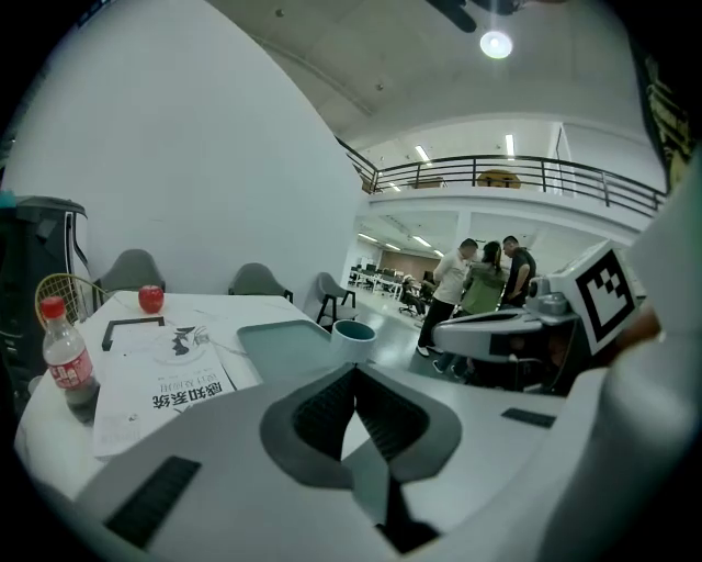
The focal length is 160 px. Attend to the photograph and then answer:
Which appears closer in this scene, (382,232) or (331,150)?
(331,150)

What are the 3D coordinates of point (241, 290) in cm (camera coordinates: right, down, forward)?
(-89.0, 7.8, 119.4)

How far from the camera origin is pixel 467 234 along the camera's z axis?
2.550m

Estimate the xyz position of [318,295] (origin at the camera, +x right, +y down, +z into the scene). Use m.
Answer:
(-0.361, 0.163, 1.757)

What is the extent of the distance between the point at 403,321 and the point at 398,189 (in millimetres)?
3699

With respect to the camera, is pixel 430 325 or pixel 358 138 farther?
pixel 358 138

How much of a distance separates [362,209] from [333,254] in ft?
10.231

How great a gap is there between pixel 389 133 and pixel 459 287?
5.386 meters

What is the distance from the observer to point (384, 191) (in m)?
4.634

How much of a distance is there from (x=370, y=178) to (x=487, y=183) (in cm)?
306.5

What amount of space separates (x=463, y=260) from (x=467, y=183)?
2.772 meters

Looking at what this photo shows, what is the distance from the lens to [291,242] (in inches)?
60.61

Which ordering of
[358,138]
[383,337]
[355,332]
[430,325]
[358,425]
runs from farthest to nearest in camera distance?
[358,138], [383,337], [430,325], [355,332], [358,425]

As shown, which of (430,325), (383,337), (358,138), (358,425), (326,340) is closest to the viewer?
(358,425)

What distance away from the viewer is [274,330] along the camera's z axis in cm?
44.7

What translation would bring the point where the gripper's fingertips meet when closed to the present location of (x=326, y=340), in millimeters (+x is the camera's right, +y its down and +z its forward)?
(-85, 127, 367)

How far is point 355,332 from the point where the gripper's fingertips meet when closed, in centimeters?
21.6

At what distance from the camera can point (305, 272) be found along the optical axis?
173.1 cm

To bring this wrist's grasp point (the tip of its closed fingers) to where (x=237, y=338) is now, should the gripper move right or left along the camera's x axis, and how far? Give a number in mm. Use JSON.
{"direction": "left", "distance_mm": 295}

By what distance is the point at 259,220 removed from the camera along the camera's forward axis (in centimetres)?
127.8

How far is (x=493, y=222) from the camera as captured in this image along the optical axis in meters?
2.563

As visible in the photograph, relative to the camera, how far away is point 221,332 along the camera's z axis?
0.354m

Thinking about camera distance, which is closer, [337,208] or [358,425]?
[358,425]

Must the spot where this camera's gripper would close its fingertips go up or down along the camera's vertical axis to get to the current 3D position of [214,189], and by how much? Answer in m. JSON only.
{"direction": "up", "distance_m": 0.758}

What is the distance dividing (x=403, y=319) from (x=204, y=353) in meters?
3.823

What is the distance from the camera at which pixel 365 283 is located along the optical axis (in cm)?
639.7

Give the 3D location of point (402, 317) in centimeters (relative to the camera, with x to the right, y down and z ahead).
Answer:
(118.8, 88.5, 381.0)
